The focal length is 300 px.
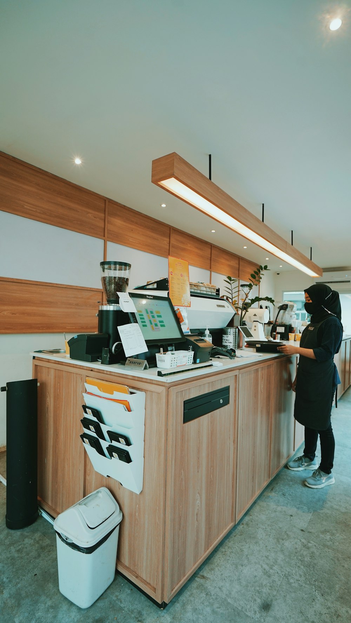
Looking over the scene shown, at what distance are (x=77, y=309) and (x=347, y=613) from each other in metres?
3.23

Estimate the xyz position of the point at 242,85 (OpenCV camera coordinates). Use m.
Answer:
(0.46, -1.56, 2.04)

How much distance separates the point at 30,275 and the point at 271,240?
9.32 ft

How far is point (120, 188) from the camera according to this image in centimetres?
363

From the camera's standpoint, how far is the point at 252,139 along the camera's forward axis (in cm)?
267

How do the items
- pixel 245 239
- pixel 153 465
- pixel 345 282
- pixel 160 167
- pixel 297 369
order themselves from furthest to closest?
1. pixel 345 282
2. pixel 245 239
3. pixel 297 369
4. pixel 160 167
5. pixel 153 465

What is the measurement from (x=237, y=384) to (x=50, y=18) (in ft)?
7.50

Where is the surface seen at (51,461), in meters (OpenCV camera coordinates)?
(-0.76, 0.93, 1.83)

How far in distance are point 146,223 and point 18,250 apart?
2.07m

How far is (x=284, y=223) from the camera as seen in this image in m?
4.87

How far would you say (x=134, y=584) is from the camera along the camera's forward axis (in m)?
1.35

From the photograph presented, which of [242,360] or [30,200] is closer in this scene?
[242,360]

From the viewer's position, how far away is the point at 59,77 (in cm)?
201

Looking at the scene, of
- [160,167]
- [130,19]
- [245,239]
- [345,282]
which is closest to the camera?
[130,19]

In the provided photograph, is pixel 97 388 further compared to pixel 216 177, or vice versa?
pixel 216 177

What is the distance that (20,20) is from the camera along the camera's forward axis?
5.39ft

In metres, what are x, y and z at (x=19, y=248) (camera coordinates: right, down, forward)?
(-1.56, -0.63, 2.97)

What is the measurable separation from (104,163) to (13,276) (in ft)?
4.83

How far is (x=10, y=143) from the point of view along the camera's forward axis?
2.74m

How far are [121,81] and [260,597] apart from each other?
3049mm

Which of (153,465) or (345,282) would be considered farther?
(345,282)

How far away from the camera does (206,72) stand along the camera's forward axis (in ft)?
6.35

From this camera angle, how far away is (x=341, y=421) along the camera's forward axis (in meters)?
3.84
